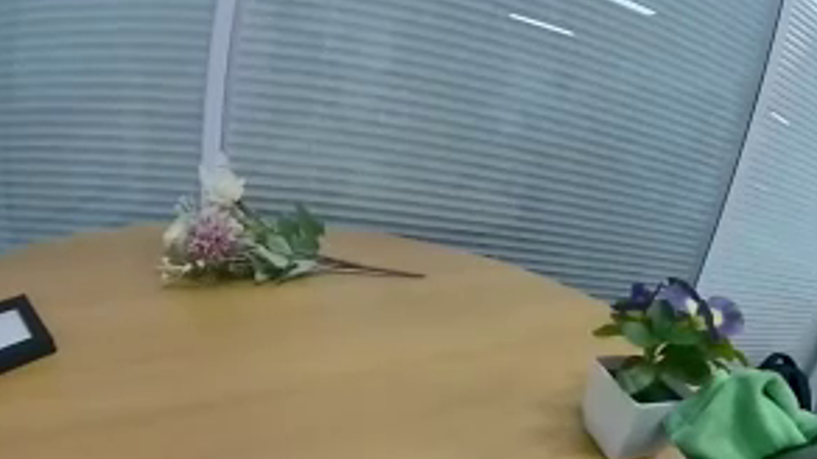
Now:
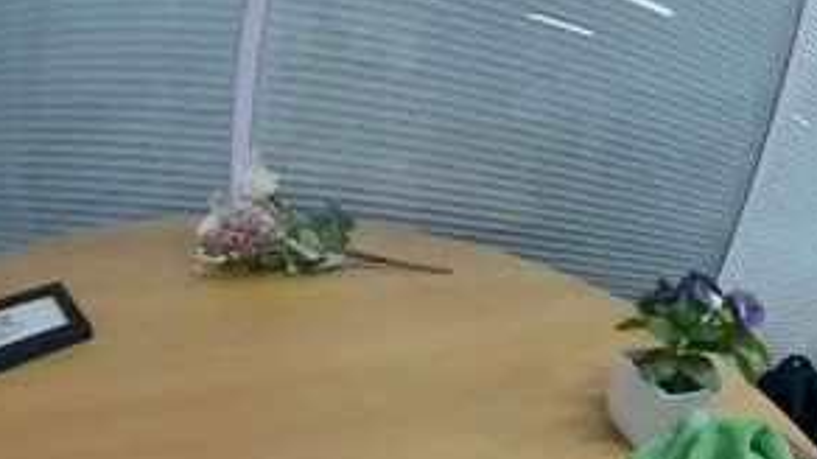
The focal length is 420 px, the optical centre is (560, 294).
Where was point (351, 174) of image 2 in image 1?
[323, 178]
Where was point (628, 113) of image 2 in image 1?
[606, 113]
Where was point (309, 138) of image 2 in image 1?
[281, 141]
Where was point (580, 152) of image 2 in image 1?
[558, 153]
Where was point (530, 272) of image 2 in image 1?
[507, 276]
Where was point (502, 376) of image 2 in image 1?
[476, 385]
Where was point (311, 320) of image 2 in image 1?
[281, 329]
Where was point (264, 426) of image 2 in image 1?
[229, 442]
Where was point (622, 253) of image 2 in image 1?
[599, 254]
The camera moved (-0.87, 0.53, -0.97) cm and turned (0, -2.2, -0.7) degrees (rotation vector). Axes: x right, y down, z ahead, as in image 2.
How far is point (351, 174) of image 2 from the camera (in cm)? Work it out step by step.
In image 1: (323, 178)
Lens distortion: too large to triangulate
Estimated depth ≈ 69.1 cm
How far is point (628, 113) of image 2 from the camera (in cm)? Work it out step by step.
In image 1: (606, 113)
Lens distortion: too large to triangulate
Estimated depth ≈ 82.0 cm
